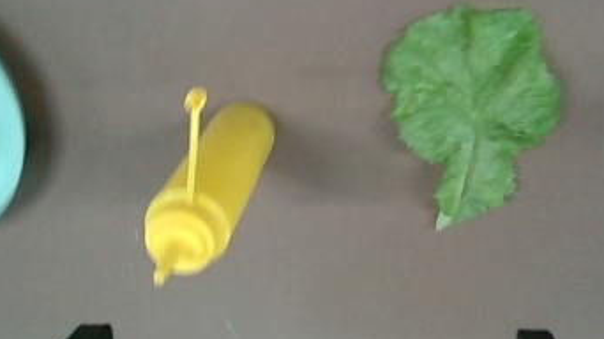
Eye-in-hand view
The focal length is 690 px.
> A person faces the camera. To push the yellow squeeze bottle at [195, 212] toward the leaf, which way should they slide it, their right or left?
left
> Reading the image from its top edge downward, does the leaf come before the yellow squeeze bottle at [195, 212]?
yes
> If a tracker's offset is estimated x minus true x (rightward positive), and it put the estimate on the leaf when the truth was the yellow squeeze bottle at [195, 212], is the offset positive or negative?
positive
